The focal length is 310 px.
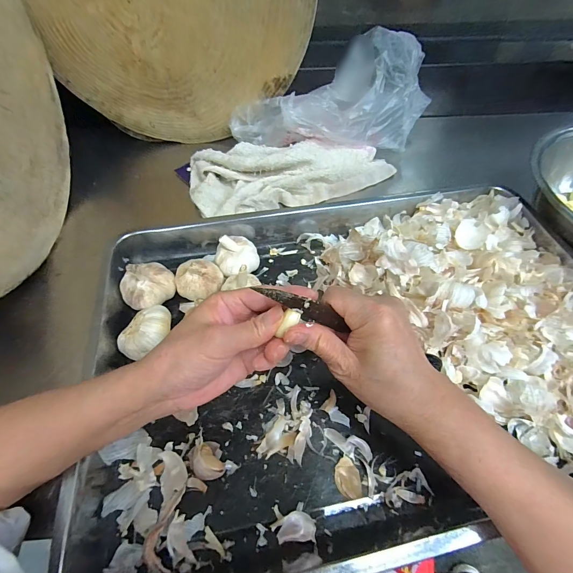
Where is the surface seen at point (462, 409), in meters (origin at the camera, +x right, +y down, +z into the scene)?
(0.122, 0.085, 0.213)

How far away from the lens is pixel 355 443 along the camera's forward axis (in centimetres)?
30.8

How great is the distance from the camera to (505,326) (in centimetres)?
34.9

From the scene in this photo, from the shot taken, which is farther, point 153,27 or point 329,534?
point 153,27

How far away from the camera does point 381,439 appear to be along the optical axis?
314 mm

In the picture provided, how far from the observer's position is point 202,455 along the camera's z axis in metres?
0.288

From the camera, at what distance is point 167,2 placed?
427 mm

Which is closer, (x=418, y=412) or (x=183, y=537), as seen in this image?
(x=418, y=412)

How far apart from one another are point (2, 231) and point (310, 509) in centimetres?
45.4

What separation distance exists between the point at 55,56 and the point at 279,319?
1.870 ft

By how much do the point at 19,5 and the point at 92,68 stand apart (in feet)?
0.325

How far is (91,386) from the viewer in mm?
231

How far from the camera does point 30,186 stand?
41.6cm

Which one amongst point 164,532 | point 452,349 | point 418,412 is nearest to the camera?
point 418,412

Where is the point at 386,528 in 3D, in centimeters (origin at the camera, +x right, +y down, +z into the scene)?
(8.8, 21.4, 27.3)

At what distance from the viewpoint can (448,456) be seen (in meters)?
0.204

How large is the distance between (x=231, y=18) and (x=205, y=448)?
567 mm

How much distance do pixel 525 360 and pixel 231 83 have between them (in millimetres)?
580

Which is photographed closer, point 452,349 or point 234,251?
point 452,349

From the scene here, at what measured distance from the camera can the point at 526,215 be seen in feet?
1.373

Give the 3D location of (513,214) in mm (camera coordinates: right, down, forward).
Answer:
(306, -97, 416)

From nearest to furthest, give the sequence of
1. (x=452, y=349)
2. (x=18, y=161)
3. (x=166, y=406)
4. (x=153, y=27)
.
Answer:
(x=166, y=406) → (x=452, y=349) → (x=18, y=161) → (x=153, y=27)

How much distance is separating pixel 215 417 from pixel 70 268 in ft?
1.073
